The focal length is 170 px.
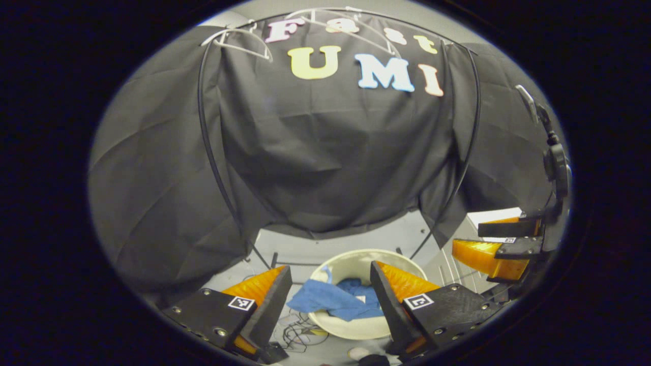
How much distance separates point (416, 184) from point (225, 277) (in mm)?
1665

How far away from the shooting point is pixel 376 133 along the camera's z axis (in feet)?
2.75

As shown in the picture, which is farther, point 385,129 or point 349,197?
point 349,197

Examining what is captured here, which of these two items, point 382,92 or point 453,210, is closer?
point 382,92

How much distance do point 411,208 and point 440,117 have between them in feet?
2.97

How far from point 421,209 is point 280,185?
3.887 feet

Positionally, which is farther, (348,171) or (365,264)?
(348,171)

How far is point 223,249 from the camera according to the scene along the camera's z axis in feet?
2.95

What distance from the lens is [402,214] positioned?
4.178 feet

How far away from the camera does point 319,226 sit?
117.3 centimetres

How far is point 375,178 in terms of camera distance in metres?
1.00

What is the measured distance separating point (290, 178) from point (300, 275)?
0.74 metres

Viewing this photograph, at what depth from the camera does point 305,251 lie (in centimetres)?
107.5

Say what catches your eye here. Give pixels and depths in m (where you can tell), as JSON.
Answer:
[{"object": "round cream laundry hamper", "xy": [356, 260], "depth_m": 0.657}, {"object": "blue garment", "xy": [333, 300]}]

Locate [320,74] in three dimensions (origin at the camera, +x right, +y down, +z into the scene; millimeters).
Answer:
(-32, -713, 725)

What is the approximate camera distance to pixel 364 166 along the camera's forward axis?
3.110ft

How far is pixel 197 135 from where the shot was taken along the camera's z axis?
2.380ft

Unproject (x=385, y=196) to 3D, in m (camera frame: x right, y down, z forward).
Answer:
(0.426, 0.099, 1.111)
